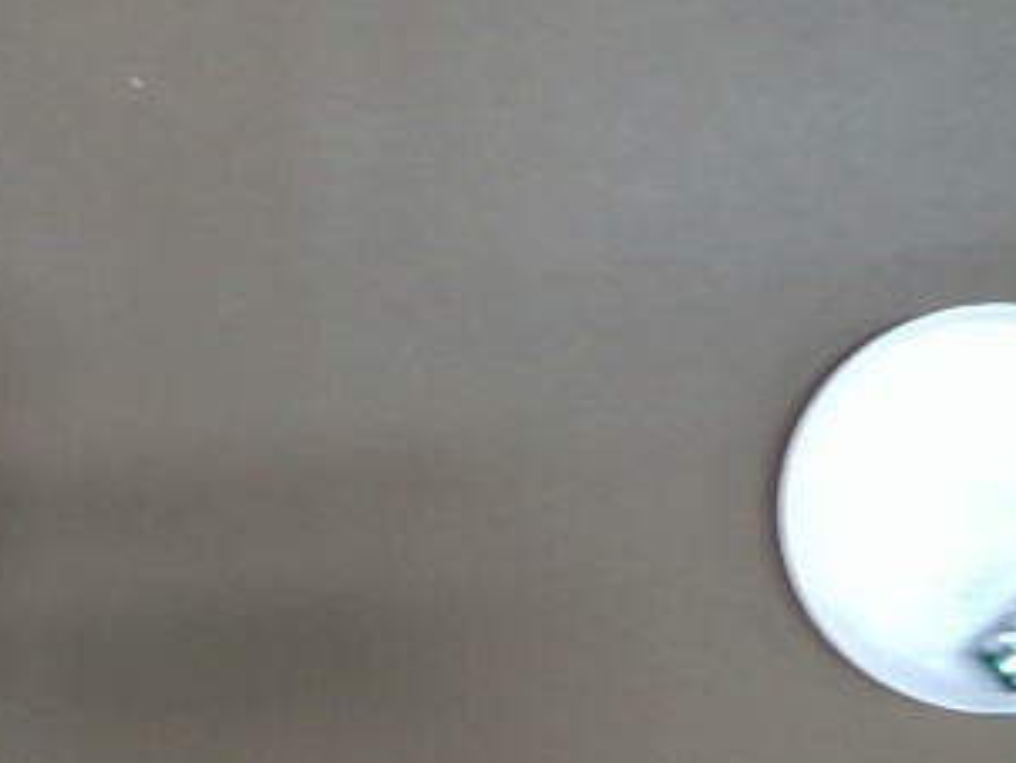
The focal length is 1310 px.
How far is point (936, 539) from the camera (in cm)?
59.3
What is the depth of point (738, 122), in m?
0.60
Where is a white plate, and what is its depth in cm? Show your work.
Position in the image: (994, 445)
Opposite edges: (999, 304), (999, 710)
Size in pixels = 710 - 304 = 406 px
Physical size: about 18.3 cm
Depth = focal length * physical size / size in pixels = 1310 * 18.3 / 406 = 59.0 cm
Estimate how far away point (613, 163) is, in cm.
60.9
